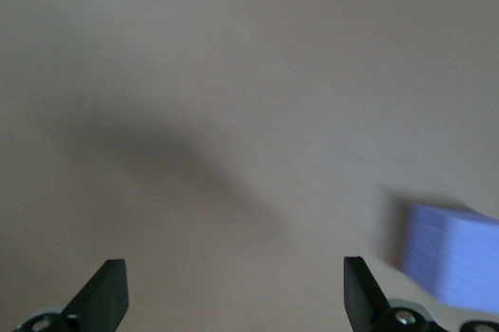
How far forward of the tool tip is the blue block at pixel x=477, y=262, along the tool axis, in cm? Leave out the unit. 8
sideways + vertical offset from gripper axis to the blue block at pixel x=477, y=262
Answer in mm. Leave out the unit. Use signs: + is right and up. [+158, -40]
